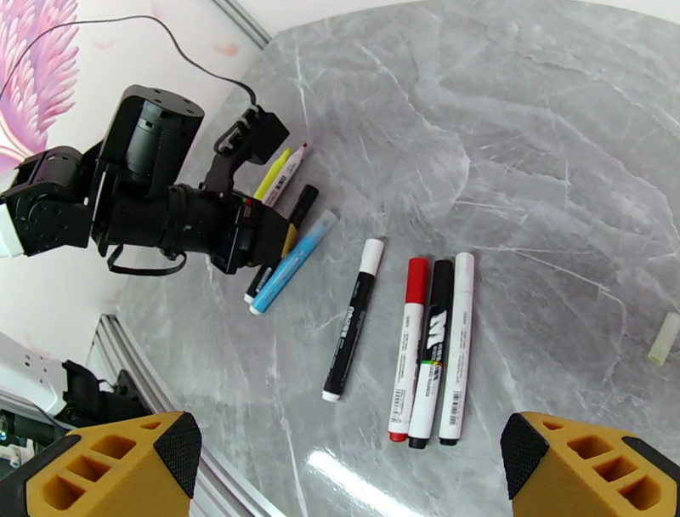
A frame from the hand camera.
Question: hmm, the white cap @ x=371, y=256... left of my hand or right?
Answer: right

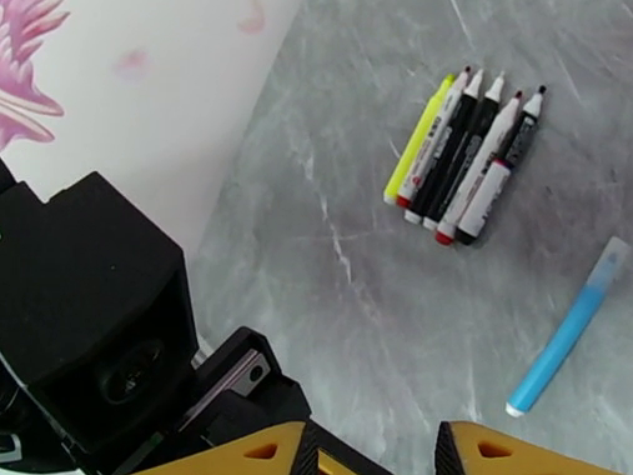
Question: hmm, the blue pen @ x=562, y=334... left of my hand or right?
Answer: right

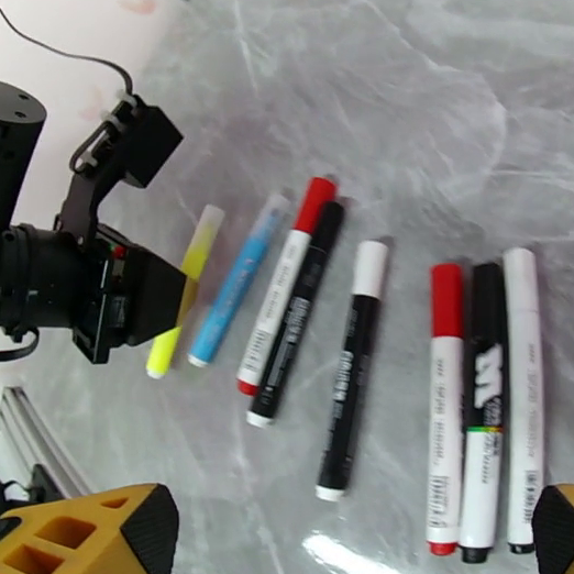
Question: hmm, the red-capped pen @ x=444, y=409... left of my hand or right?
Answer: right

